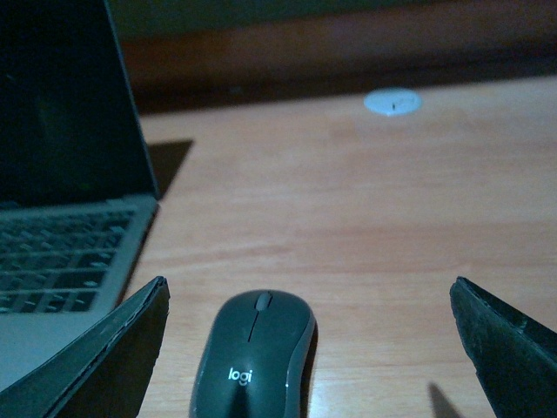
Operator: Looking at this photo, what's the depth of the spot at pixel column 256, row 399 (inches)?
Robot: I'd estimate 6.1 inches.
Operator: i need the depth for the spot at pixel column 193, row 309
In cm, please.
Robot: I'd estimate 23.9 centimetres.
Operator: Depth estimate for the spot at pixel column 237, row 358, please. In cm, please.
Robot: Estimated at 16.8 centimetres.
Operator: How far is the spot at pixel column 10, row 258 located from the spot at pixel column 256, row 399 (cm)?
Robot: ~24.2 centimetres
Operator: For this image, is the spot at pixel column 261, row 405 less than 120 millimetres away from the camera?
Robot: No.
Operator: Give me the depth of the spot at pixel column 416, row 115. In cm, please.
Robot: 39.9 centimetres, roughly.
